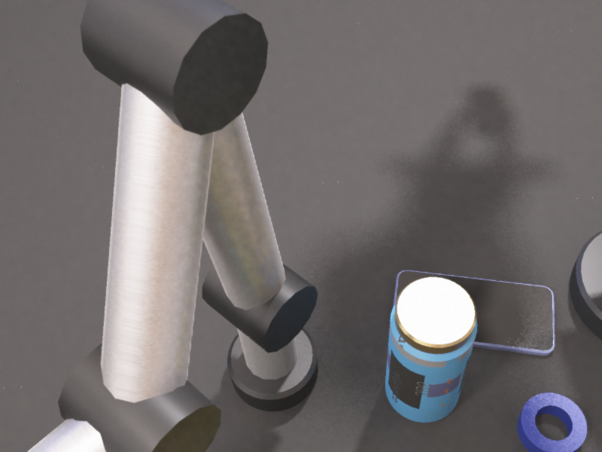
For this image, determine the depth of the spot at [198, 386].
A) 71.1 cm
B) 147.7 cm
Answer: A)
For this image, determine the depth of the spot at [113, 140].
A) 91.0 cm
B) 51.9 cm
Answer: A)
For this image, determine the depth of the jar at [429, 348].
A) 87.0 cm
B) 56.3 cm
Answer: B)
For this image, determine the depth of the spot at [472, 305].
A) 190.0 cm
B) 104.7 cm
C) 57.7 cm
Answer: C)
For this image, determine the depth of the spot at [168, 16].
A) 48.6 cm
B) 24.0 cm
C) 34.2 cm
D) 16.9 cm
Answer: C)
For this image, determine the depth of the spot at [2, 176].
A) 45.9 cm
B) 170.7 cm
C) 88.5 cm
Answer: C)
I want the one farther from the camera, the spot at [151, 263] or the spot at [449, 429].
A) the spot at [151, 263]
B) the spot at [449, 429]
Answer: B)
